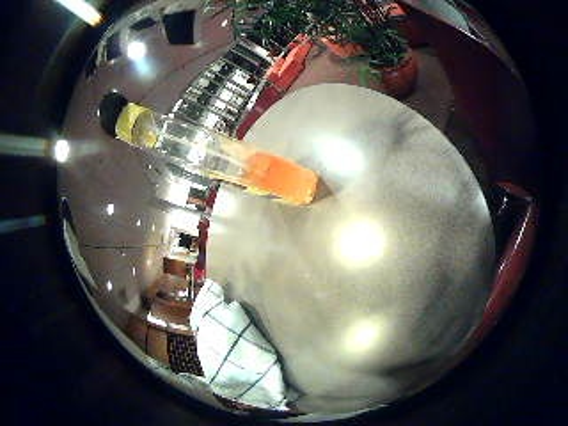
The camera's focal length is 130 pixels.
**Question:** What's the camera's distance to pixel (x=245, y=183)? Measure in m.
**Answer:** 0.095

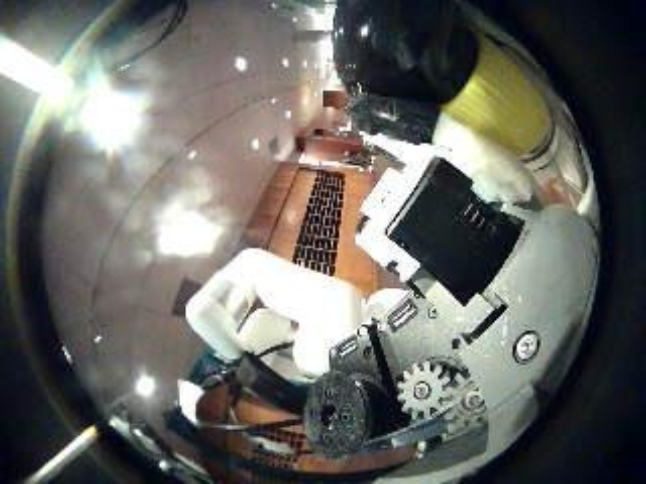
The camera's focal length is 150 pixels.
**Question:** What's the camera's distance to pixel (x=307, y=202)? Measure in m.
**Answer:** 3.742

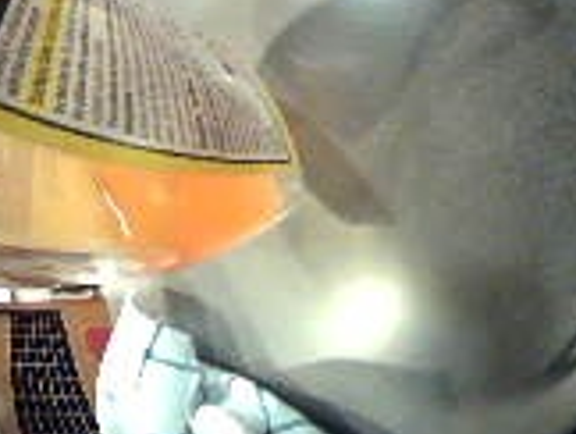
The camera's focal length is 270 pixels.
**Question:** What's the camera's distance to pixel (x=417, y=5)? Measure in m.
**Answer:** 0.069

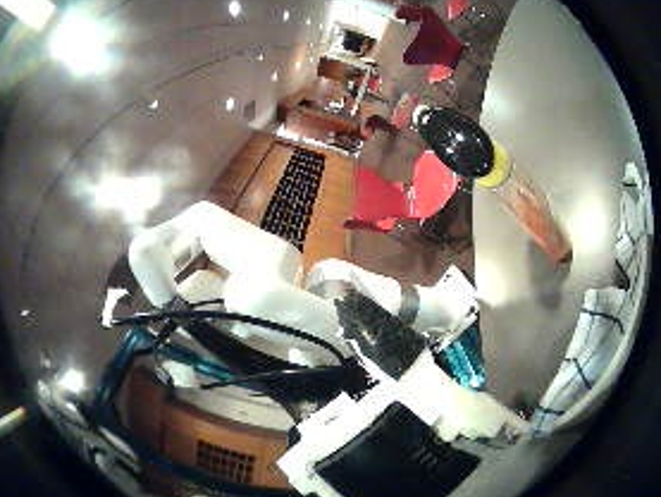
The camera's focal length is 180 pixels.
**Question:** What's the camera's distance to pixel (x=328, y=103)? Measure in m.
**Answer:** 4.562

